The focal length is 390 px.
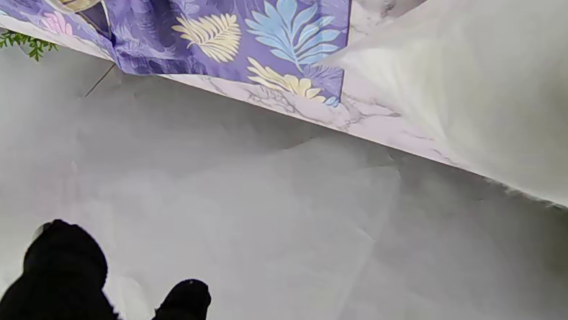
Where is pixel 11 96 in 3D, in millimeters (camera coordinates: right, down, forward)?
(-521, -125, 685)

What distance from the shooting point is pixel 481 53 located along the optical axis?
15.2 cm

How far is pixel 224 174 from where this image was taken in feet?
1.98

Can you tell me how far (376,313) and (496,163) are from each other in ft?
1.38

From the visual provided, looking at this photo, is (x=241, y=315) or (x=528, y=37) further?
(x=241, y=315)

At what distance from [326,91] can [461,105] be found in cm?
23.2

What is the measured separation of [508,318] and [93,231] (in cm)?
59.3

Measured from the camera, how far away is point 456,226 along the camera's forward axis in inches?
22.23

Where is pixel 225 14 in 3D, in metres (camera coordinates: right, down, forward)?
(-0.047, -0.112, 0.312)

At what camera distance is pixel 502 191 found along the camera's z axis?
0.57 m

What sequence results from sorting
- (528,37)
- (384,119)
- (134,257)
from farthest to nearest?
(134,257), (384,119), (528,37)

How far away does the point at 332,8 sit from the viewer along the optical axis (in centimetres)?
27.1

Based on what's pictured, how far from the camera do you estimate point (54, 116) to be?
2.194 ft

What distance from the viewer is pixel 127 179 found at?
611 mm

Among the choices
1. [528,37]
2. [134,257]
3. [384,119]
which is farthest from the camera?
[134,257]

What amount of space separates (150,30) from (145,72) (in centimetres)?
9.8

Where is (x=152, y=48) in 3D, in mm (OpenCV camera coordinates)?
(-126, -106, 368)

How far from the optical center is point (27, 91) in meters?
0.69

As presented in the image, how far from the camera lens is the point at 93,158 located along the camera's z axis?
628mm

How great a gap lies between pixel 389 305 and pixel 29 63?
75.2 cm

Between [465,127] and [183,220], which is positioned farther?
[183,220]

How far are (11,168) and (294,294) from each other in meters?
0.54

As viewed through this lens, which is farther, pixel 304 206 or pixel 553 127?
pixel 304 206
